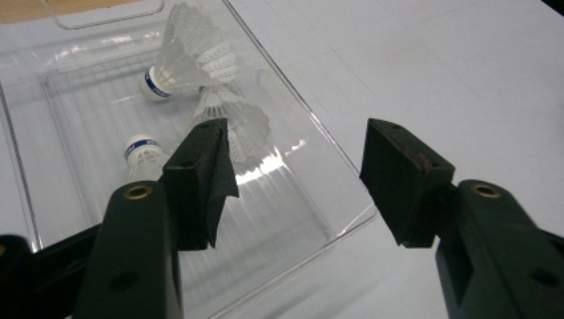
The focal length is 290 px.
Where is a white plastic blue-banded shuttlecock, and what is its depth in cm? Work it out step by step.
Pixel: (194, 63)
Opposite edges: (162, 48), (231, 78)
Apparent size = sqrt((231 - 162)^2 + (78 - 48)^2) = 75 px
Physical size: about 5.5 cm
Depth = focal length * physical size / apparent size = 290 * 5.5 / 75 = 21.3 cm
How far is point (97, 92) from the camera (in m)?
0.254
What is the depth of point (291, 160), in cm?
25.1
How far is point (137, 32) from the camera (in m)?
0.296
